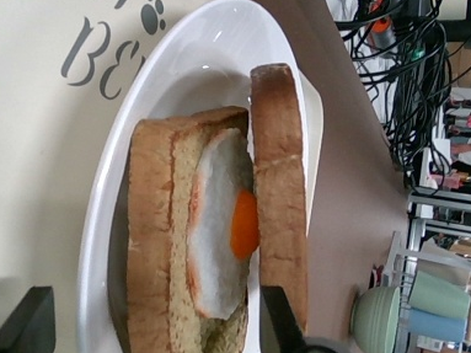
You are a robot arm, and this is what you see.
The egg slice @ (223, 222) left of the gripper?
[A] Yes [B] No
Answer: [B] No
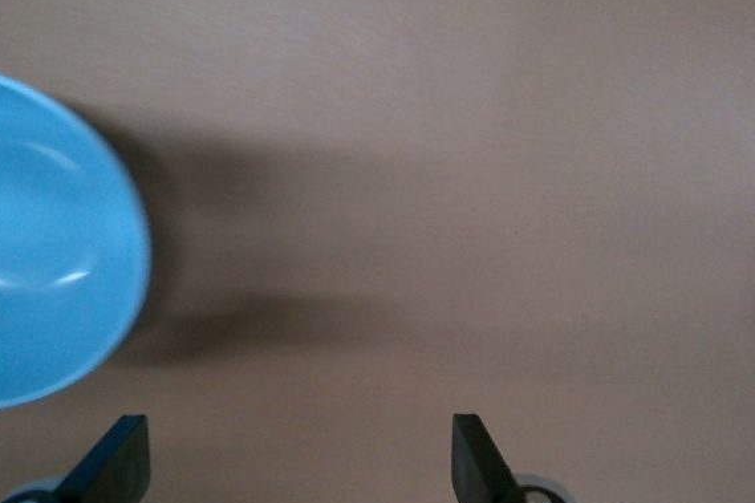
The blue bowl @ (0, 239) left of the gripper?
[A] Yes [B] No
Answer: [A] Yes
